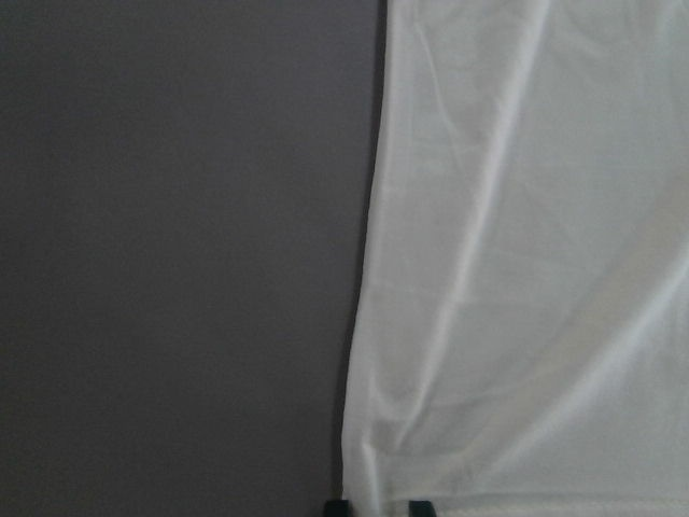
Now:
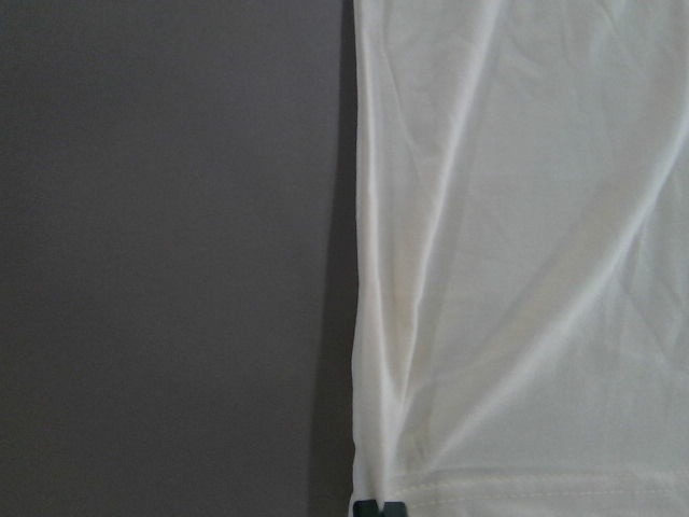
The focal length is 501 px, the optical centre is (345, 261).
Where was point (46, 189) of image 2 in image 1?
[60, 186]
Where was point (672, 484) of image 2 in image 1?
out of view
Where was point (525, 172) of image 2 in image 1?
[586, 163]
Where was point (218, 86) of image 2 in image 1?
[244, 72]
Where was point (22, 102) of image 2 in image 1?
[34, 92]
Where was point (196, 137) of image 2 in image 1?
[221, 128]
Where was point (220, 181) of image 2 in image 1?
[247, 176]
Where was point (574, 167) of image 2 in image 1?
[640, 157]
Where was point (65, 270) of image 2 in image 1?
[80, 275]
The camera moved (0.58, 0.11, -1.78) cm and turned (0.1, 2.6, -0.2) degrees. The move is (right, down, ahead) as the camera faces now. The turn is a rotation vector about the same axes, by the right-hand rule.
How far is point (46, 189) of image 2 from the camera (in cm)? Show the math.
Same point in image 1: (60, 186)
Lens distortion: small
Corrected for the turn = (60, 186) rotated by (-0.1, -2.6, 0.2) degrees = (29, 184)
Disparity in x = 29 − 46 = -17 px
Pixels from centre = 29 − 345 = -316 px
Depth = (focal length × move right − pixels from centre × move ahead) / disparity = (501 × 0.58 − (-316) × (-1.78)) / (-17) = (290.58 − 562.48) / (-17) = -271.9 / (-17) = 16.0 cm
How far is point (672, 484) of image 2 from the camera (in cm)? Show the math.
Same point in image 1: out of view, so can't triangulate
Estimated depth ≈ 20.2 cm
